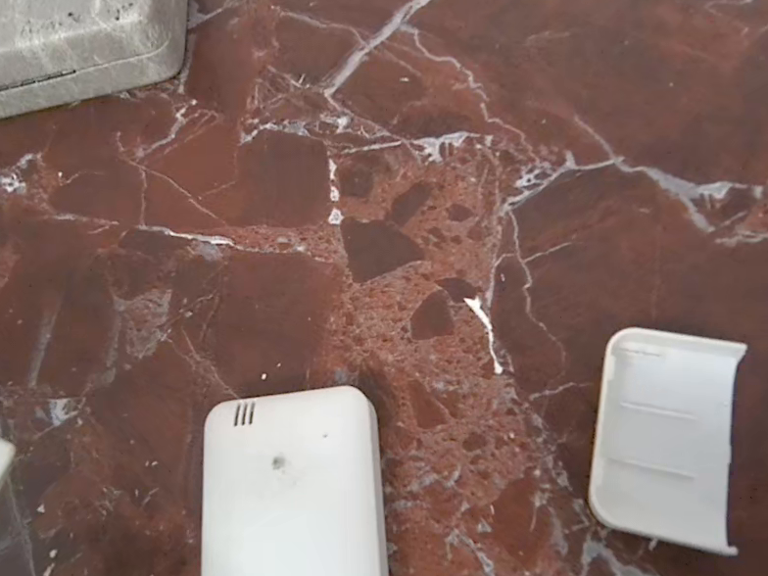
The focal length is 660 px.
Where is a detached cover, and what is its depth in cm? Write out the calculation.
Position in the image: (666, 402)
Edges: (660, 539), (679, 334)
Span in pixels = sqrt((679 - 660)^2 + (539 - 334)^2) = 206 px
Actual span ≈ 5.5 cm
Depth = focal length * actual span / span in pixels = 660 * 5.5 / 206 = 17.6 cm
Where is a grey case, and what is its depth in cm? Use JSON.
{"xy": [32, 23], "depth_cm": 27.3}
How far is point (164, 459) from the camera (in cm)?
22.6
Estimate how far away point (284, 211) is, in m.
0.253
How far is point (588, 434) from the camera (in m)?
0.199
